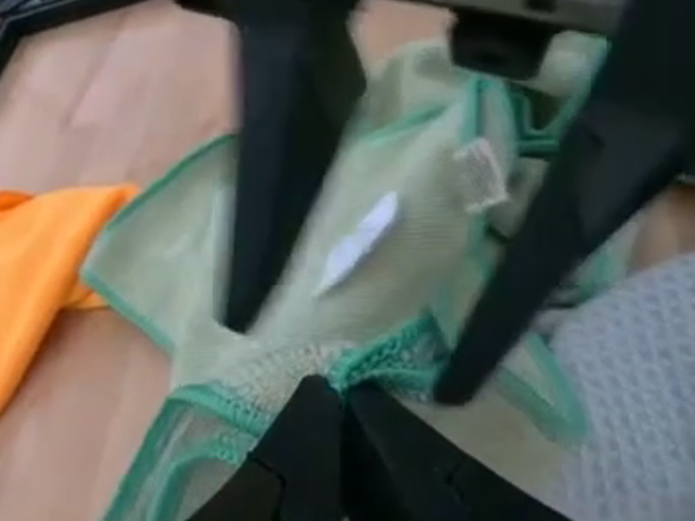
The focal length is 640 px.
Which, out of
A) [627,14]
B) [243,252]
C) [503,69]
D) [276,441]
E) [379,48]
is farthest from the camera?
[379,48]

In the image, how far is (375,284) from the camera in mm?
263

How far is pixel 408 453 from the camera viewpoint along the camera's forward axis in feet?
0.250

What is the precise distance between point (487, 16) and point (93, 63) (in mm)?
507

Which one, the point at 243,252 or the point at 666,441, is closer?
the point at 243,252

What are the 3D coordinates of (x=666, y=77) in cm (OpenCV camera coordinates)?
(4.7, -2.7, 10.1)

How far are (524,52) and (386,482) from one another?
0.331ft

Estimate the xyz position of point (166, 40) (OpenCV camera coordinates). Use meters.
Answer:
(-0.155, -0.187, 0.538)

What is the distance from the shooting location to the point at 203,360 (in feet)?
1.023

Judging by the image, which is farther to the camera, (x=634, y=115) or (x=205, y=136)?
(x=205, y=136)

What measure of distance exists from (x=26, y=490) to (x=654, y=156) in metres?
0.344

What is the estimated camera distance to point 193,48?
0.517 m

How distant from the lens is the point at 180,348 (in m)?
0.325

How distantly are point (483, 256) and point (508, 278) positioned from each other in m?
0.160

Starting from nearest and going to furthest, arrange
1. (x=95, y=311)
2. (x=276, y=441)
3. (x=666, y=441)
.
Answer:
(x=276, y=441)
(x=666, y=441)
(x=95, y=311)

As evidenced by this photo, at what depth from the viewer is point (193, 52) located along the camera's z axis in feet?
1.691

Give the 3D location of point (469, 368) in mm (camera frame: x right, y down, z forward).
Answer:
(21, 19, 111)

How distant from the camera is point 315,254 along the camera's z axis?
0.288 metres

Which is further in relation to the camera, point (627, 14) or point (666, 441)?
point (666, 441)

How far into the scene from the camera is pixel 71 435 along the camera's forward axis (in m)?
0.337

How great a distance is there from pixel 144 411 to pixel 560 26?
11.16 inches

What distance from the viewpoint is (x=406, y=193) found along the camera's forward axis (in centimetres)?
27.2

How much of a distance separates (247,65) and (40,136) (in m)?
0.466
